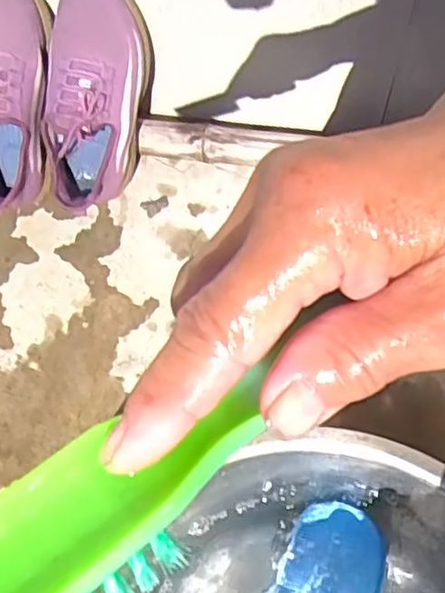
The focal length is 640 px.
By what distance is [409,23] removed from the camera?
23.85 inches

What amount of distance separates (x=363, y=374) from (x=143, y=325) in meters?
0.562

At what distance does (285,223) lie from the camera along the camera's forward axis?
14.1cm

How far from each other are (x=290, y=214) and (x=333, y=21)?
1.794 feet

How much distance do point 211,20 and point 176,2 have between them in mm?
39

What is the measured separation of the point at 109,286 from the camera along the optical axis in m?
0.717

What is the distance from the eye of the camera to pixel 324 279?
0.142 m

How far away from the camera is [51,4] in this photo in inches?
26.03

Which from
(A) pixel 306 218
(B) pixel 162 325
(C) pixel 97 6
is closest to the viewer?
(A) pixel 306 218

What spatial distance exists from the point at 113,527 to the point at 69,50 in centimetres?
56.8

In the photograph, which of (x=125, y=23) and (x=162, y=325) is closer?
(x=125, y=23)

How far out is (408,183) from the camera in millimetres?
140

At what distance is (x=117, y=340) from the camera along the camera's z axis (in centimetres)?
69.3

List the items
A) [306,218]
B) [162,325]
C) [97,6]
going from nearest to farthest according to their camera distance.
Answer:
1. [306,218]
2. [97,6]
3. [162,325]

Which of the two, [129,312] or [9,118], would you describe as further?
[129,312]

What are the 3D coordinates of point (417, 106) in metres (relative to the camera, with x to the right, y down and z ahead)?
(0.220, -0.214, 0.712)

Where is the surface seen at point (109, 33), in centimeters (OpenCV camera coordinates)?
(-10.8, -25.2, 61.3)

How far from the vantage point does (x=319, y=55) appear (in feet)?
2.163

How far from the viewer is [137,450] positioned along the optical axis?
14.8 cm

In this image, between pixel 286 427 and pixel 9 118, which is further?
pixel 9 118

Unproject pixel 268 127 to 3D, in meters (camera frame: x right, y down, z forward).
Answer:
(0.056, -0.205, 0.771)

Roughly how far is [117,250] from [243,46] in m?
0.261

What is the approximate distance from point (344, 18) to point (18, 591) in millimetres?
601
